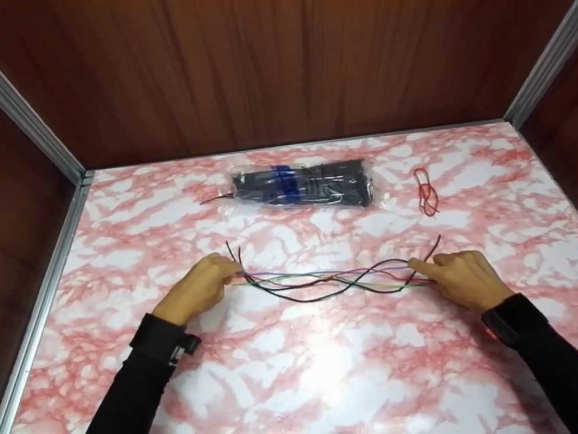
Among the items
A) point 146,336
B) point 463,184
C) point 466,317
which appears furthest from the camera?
point 463,184

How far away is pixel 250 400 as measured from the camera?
20.36 inches

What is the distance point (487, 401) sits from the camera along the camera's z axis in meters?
0.503

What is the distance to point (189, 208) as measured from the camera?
0.746 metres

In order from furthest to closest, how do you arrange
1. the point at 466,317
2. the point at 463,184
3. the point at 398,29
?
the point at 463,184, the point at 398,29, the point at 466,317

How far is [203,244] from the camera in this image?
2.247ft

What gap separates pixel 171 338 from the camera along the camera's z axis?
444mm

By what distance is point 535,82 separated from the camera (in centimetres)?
78.8

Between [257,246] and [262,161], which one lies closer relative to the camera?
[257,246]

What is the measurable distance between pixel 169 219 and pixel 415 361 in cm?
57.7

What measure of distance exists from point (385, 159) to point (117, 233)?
666 mm

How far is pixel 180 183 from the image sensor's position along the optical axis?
2.599 ft

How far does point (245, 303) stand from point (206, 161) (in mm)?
408

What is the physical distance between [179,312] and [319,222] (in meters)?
0.356

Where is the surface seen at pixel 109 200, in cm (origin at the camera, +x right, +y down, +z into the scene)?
(-44.7, -4.2, 77.5)

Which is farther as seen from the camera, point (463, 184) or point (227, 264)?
point (463, 184)

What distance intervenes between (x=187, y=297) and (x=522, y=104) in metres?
0.936

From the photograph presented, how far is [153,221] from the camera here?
732mm

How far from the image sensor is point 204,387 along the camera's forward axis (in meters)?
0.532

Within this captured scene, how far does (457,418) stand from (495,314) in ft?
0.556

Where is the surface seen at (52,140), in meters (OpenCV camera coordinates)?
(-0.577, -0.187, 0.756)

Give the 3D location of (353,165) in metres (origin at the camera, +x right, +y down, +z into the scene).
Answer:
(0.154, -0.124, 0.768)

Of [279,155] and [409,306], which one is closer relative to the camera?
[409,306]
